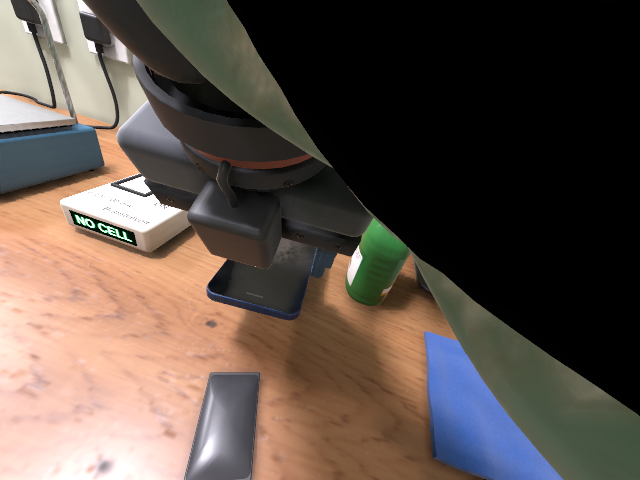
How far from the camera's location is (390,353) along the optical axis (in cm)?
23.3

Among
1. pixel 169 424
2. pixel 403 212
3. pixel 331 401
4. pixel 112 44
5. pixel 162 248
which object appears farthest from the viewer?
pixel 112 44

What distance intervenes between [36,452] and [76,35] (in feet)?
2.228

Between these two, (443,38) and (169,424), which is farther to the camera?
(169,424)

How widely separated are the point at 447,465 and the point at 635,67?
23.0 cm

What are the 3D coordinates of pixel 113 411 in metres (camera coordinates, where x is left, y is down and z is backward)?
(0.130, 0.108, -0.152)

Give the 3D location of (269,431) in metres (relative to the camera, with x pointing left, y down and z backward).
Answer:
(0.034, 0.128, -0.163)

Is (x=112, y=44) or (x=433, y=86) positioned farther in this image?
(x=112, y=44)

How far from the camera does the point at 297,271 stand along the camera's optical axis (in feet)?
0.675

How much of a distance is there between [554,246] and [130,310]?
272 millimetres

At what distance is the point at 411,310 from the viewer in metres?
0.287

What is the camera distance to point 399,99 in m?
0.065

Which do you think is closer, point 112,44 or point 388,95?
point 388,95

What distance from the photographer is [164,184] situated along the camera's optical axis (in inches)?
4.52

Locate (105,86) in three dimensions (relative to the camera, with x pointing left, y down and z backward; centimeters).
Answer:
(44.3, -31.7, -50.2)

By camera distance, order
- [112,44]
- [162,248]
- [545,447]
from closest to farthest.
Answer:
[545,447]
[162,248]
[112,44]

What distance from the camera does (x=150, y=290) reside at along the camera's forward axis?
0.746ft

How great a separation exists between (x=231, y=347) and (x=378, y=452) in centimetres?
13.2

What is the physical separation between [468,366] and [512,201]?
0.785ft

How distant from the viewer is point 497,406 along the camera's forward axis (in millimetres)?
211

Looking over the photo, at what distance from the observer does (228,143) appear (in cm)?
6.7

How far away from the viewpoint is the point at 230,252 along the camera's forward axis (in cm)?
11.0

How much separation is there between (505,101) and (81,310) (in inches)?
11.52
